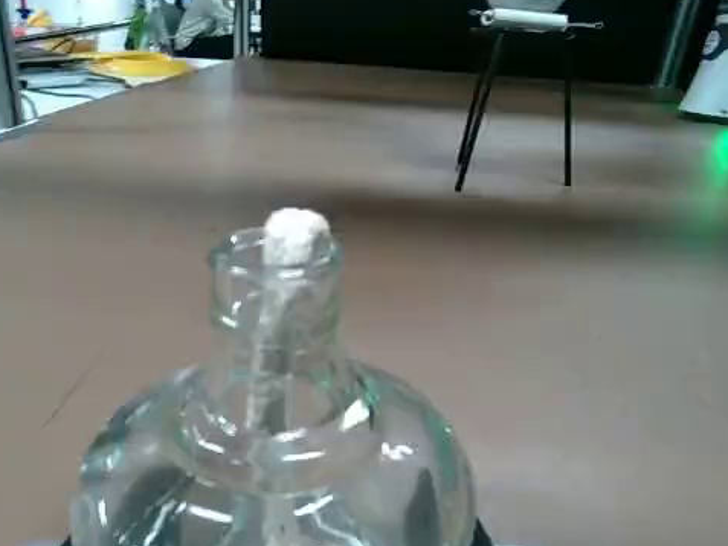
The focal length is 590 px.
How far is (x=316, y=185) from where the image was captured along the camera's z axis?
0.492 metres

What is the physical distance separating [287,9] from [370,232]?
1447 mm

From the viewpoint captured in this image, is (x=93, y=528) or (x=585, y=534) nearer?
(x=93, y=528)

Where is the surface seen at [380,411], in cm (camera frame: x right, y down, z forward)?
(0.3, 2.9, 12.4)

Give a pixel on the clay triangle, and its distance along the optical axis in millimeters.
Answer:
(521,19), 465 millimeters

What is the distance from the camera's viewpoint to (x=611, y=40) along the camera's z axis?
1.613m

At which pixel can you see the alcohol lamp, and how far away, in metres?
(277, 510), 0.104 metres

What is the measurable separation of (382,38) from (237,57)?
0.401 meters

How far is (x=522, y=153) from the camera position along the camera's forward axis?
0.681 metres

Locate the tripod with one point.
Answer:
(566, 113)

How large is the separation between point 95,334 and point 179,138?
16.78 inches

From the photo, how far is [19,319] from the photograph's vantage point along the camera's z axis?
249 millimetres

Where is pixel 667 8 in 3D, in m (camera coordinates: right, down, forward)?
(0.764, -0.668, 1.579)

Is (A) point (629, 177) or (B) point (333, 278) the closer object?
(B) point (333, 278)

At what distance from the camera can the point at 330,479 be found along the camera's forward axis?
0.359 ft

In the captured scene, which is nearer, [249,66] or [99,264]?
[99,264]

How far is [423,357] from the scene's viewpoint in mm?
251

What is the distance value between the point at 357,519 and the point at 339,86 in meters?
1.129

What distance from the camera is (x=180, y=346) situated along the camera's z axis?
24.0 centimetres

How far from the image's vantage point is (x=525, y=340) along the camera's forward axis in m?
0.274
